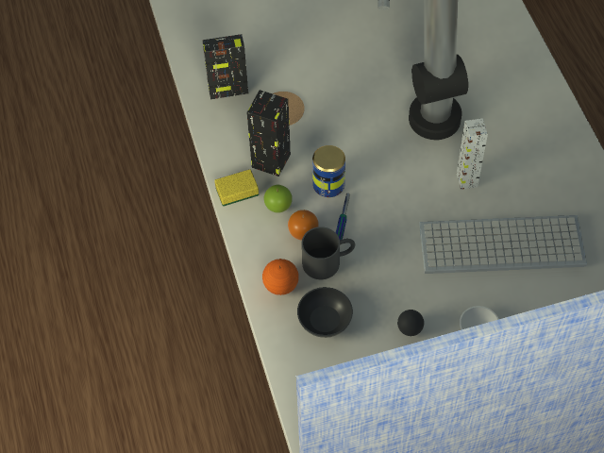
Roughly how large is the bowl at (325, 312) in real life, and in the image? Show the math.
Actual size ~ 11.7 cm
Endpoints: (297, 312), (352, 312)
Size in the image = 352 - 297 = 55 px
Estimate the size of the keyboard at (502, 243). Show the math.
Actual size ~ 35.5 cm
Endpoints: (422, 247), (581, 240)
Size in the image = sqrt((581 - 422)**2 + (247 - 240)**2) = 159 px
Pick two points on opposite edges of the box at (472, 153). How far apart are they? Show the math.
Actual size ~ 5.3 cm
Endpoints: (459, 151), (483, 155)
Size in the image = sqrt((483 - 459)**2 + (155 - 151)**2) = 24 px
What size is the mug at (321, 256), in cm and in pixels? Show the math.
Actual size ~ 11.0 cm
Endpoints: (312, 276), (333, 231)
Size in the image = sqrt((333 - 312)**2 + (276 - 231)**2) = 50 px
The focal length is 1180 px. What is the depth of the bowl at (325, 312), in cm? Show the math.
Distance from the camera = focal length * actual size / size in the image = 1180 * 11.7 / 55 = 251.0 cm
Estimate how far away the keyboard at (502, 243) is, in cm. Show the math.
Distance from the camera = focal length * actual size / size in the image = 1180 * 35.5 / 159 = 263.5 cm
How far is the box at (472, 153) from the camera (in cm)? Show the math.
Distance from the camera = focal length * actual size / size in the image = 1180 * 5.3 / 24 = 260.6 cm
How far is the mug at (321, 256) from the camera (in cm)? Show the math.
Distance from the camera = focal length * actual size / size in the image = 1180 * 11.0 / 50 = 259.6 cm
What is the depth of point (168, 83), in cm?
390.5
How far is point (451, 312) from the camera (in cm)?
255.5
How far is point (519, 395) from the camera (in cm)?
212.8
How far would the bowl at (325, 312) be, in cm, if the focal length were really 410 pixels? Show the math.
Distance from the camera = focal length * actual size / size in the image = 410 * 11.7 / 55 = 87.2 cm
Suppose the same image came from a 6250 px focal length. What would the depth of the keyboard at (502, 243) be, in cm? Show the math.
Distance from the camera = focal length * actual size / size in the image = 6250 * 35.5 / 159 = 1395.4 cm
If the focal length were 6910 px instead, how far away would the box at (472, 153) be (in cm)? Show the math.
Distance from the camera = focal length * actual size / size in the image = 6910 * 5.3 / 24 = 1526.0 cm
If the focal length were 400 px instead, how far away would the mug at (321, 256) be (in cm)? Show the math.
Distance from the camera = focal length * actual size / size in the image = 400 * 11.0 / 50 = 88.0 cm
